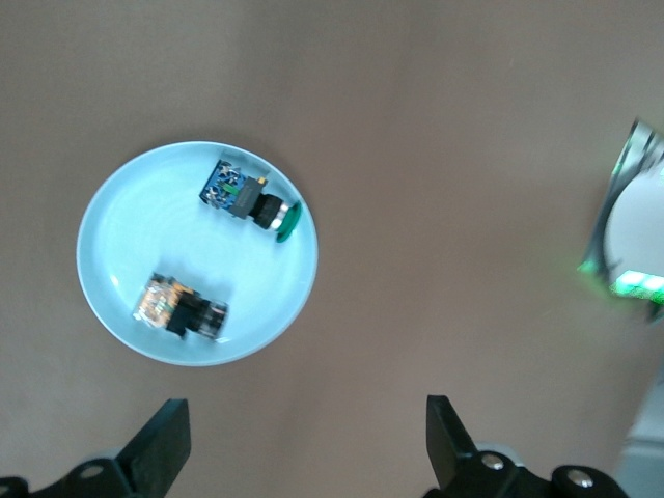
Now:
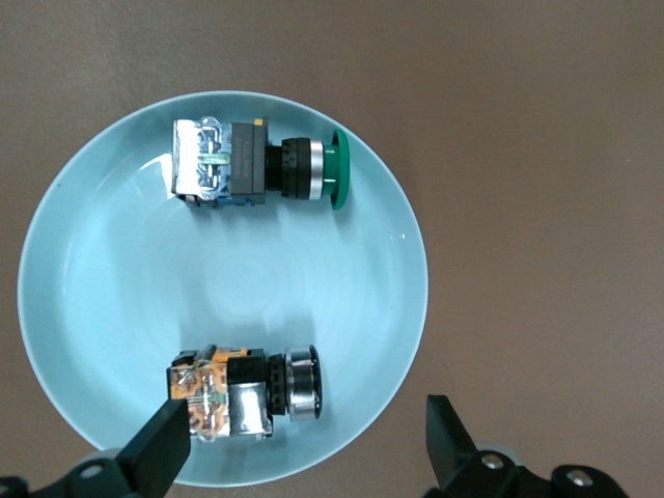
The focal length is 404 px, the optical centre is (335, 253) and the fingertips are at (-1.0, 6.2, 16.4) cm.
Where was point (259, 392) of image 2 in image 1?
[188, 315]
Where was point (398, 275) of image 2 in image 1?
[292, 288]
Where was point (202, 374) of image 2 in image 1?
[165, 292]
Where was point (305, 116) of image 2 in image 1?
[287, 189]
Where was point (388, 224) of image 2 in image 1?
[300, 261]
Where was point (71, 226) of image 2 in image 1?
[132, 178]
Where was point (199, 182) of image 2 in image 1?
[216, 196]
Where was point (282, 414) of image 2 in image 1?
[194, 331]
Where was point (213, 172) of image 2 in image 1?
[225, 195]
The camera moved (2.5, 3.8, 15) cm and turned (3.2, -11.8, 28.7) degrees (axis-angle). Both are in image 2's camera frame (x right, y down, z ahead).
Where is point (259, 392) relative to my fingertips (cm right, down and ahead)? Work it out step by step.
Match in image 1: (188, 315)
Lens distortion: small
Without the rotation = (188, 315) rotated by (-3.2, 11.8, -28.7) degrees = (323, 376)
Parallax in x = 323 - 259 = 64 px
Pixels from centre = 323 - 335 = -12 px
Depth = (focal length * move right - pixels from centre * move ahead) / parallax = (404 * 2.5 - (-12) * 15) / 64 = (1010 - (-180)) / 64 = 1190 / 64 = 18.6 cm
Right of the camera = (x - centre x) * depth / focal length = (259 - 335) * 18.6 / 404 = -3.5 cm
Down from the camera = (y - centre y) * depth / focal length = (392 - 253) * 18.6 / 404 = 6.4 cm
Offset = (right, down, depth) - fingertips = (-3.5, 6.4, 18.6) - (-1.0, 6.2, 16.4) = (-2.5, 0.2, 2.2) cm
Would the fingertips close on that exact spot? no
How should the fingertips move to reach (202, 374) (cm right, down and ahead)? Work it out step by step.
Match in image 1: (165, 292)
Lens distortion: small
Without the rotation = (165, 292) rotated by (-3.2, 11.8, -28.7) degrees = (294, 365)
Parallax in x = 294 - 202 = 92 px
Pixels from centre = 294 - 335 = -41 px
Depth = (focal length * move right - pixels from centre * move ahead) / parallax = (404 * 2.5 - (-41) * 15) / 92 = (1010 - (-615)) / 92 = 1625 / 92 = 17.7 cm
Right of the camera = (x - centre x) * depth / focal length = (202 - 335) * 17.7 / 404 = -5.8 cm
Down from the camera = (y - centre y) * depth / focal length = (374 - 253) * 17.7 / 404 = 5.3 cm
Offset = (right, down, depth) - fingertips = (-5.8, 5.3, 17.7) - (-1.0, 6.2, 16.4) = (-4.8, -0.9, 1.3) cm
Would the fingertips close on that exact spot? maybe
